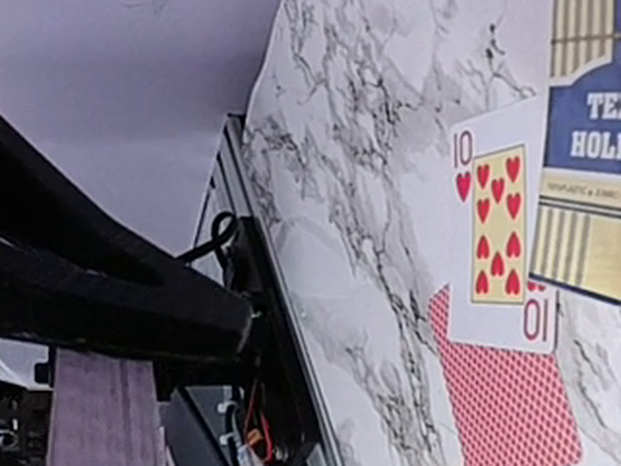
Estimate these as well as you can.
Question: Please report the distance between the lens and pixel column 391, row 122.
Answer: approx. 31.8 cm

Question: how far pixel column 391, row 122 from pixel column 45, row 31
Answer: approx. 32.2 cm

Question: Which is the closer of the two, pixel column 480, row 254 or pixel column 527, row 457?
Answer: pixel column 527, row 457

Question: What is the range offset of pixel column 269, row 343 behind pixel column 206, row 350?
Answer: approx. 33.6 cm

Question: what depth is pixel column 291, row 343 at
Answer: approx. 41.8 cm

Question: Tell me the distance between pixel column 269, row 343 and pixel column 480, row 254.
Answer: approx. 21.5 cm

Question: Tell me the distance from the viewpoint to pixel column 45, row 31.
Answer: approx. 48.8 cm

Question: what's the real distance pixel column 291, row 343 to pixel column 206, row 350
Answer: approx. 32.5 cm

